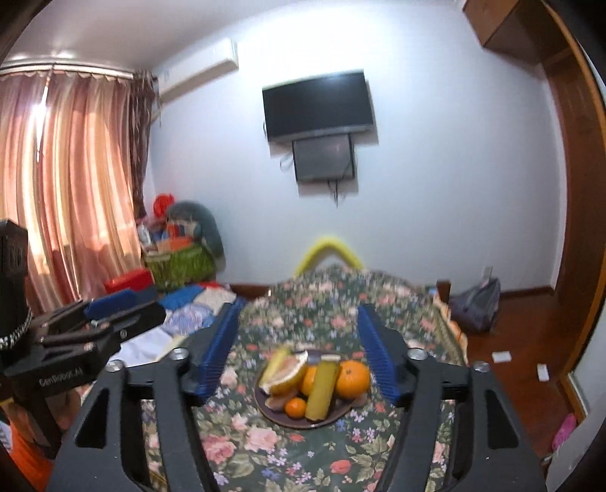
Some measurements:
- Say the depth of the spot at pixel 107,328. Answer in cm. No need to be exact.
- 10 centimetres.
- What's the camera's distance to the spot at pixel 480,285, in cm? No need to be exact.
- 120 centimetres.
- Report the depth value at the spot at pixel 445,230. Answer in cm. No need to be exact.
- 137 centimetres.
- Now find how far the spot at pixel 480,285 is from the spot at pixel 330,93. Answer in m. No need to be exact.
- 1.62 metres.
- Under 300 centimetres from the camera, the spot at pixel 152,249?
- Yes.
